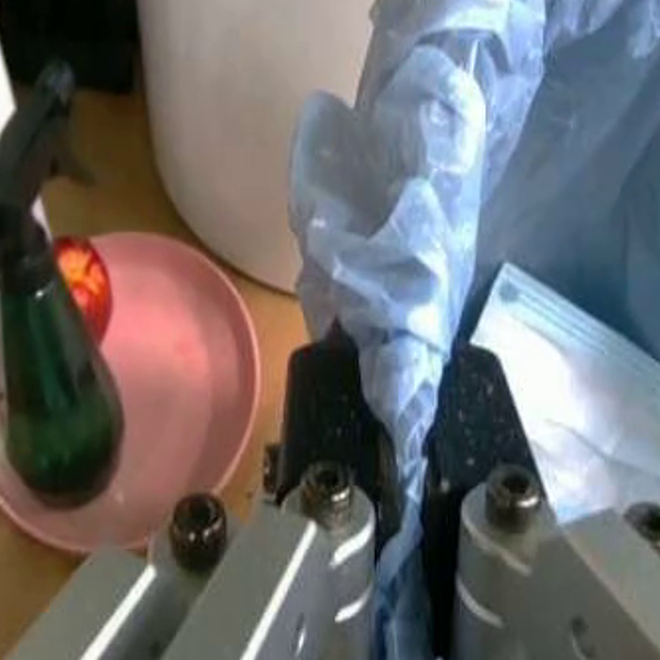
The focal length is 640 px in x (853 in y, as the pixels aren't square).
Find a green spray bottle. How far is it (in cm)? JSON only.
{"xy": [64, 415], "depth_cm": 40.4}
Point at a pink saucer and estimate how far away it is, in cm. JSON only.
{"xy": [179, 345], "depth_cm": 52.5}
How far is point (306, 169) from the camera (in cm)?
13.0
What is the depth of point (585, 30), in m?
0.17
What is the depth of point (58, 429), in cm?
40.7
